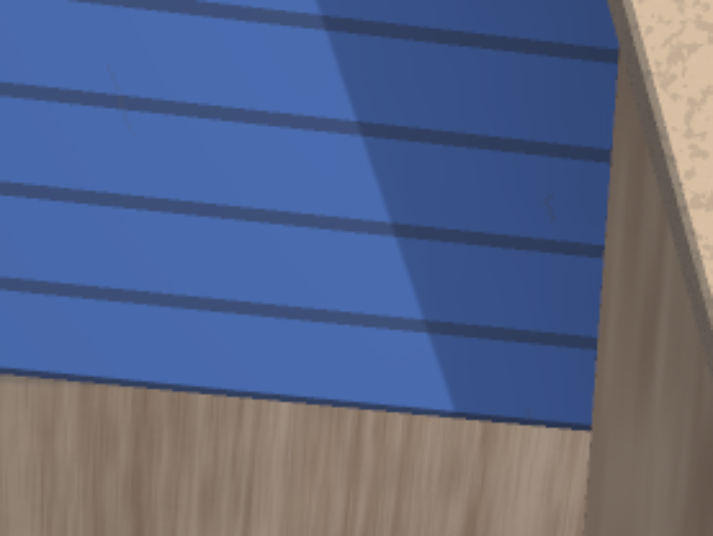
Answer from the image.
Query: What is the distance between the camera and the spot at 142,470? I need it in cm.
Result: 96.9
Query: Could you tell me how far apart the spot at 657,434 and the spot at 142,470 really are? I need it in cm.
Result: 80.0
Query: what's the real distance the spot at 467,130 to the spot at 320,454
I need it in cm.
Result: 78.4
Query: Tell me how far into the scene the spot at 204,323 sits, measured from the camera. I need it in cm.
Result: 19.7
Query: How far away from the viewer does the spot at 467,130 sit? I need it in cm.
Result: 18.5
